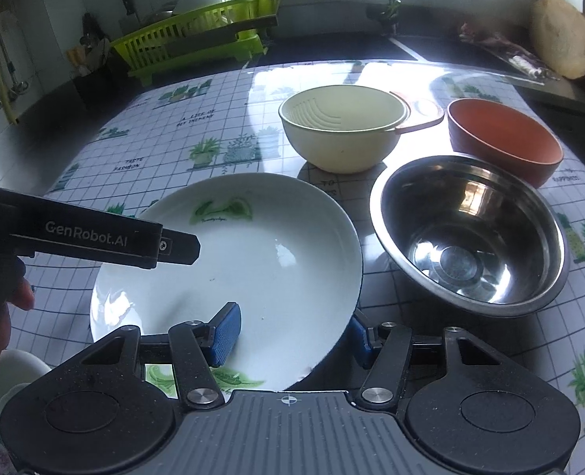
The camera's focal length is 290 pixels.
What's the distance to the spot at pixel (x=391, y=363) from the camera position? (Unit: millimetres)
I'd say 71 mm.
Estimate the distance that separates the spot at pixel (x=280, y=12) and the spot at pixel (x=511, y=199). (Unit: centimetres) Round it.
Roughly 97 cm in a straight line.
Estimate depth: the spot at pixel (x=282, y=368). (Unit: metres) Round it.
Roughly 0.12 m.
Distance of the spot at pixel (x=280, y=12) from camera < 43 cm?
nope
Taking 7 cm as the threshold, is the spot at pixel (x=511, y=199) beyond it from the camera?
yep
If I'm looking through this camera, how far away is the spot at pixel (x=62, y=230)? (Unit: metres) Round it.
Depth: 0.08 m.
